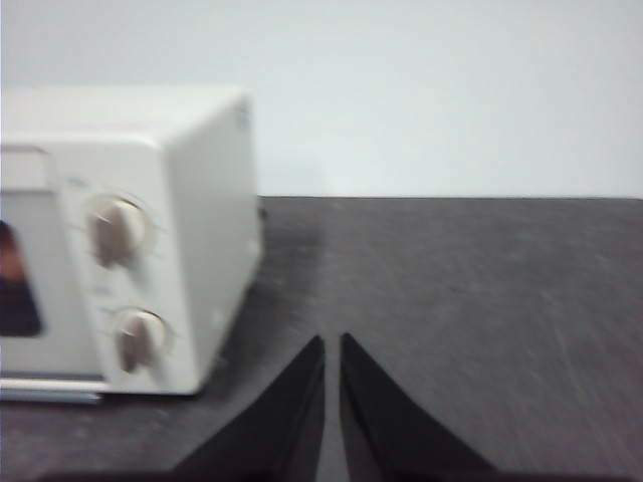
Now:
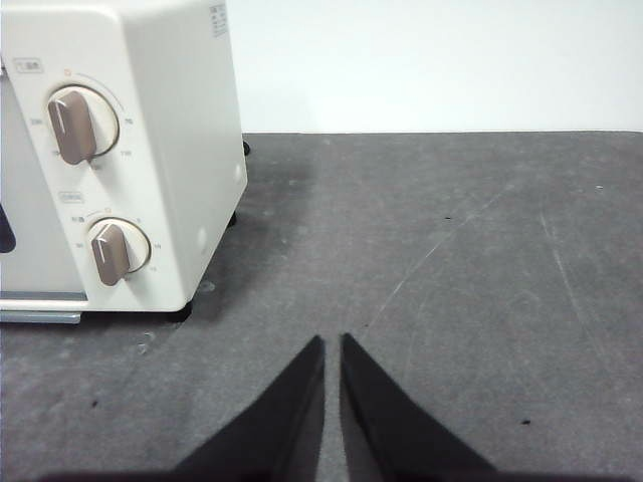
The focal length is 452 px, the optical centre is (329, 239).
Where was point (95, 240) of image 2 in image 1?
[120, 331]
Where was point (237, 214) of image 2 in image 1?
[249, 284]
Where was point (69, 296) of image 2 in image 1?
[89, 378]
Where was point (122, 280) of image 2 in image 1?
[140, 365]
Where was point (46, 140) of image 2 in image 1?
[82, 243]
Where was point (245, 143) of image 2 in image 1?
[261, 208]
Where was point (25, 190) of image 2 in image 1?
[59, 283]
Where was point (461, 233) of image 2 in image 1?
[465, 306]
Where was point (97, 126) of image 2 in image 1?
[131, 232]
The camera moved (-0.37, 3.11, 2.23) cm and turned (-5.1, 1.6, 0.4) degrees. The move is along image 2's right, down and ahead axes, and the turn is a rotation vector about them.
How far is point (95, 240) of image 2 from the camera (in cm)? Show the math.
Match in image 1: (120, 331)
Lens distortion: small
With the camera's turn undone = (120, 331) rotated by (5.1, -1.6, -0.4) degrees = (108, 292)
Parallax in y = 292 − 240 = 52 px
Pixels from centre = 292 − 239 = 53 px
Depth = (focal length × move down − pixels from centre × move ahead) / parallax = (452 × 3.11 − 53 × 2.23) / 52 = (1405.72 − 118.19) / 52 = 1287.53 / 52 = 24.8 cm
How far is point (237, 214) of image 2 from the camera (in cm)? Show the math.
Match in image 1: (249, 284)
Lens distortion: small
With the camera's turn undone = (249, 284) rotated by (5.1, -1.6, -0.4) degrees = (237, 244)
Parallax in y = 244 − 214 = 30 px
Pixels from centre = 244 − 239 = 5 px
Depth = (focal length × move down − pixels from centre × move ahead) / parallax = (452 × 3.11 − 5 × 2.23) / 30 = (1405.72 − 11.15) / 30 = 1394.57 / 30 = 46.5 cm
